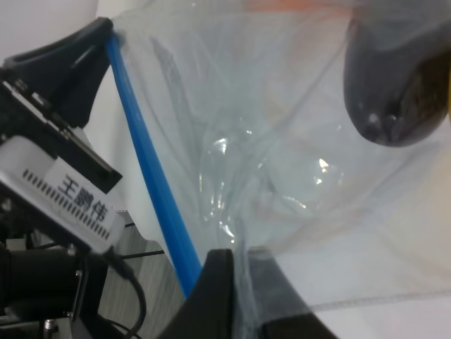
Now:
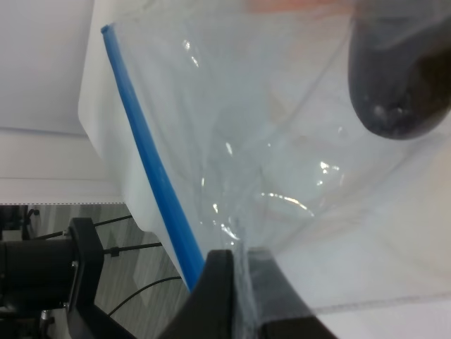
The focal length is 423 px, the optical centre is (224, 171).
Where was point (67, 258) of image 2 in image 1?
[71, 267]
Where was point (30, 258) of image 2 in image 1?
[34, 267]
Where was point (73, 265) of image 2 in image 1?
[77, 274]
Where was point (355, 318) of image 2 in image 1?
[359, 327]
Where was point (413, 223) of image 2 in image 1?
[416, 231]
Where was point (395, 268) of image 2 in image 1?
[399, 277]
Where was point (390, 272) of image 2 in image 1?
[394, 280]
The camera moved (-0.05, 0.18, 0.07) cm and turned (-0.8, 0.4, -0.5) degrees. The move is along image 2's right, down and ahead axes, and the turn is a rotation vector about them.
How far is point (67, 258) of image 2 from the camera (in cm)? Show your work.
Match in image 1: (71, 267)
Lens distortion: small
Without the rotation = (71, 267) rotated by (0.8, -0.4, 0.5) degrees = (67, 260)
Disparity in y = 260 - 258 = 2 px, too small to triangulate
Depth by eye ~ 60.9 cm
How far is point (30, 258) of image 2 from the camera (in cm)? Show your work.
Match in image 1: (34, 267)
Lens distortion: small
Without the rotation = (34, 267) rotated by (0.8, -0.4, 0.5) degrees = (30, 259)
Disparity in y = 259 - 258 = 1 px, too small to triangulate
Depth by eye ~ 58.9 cm
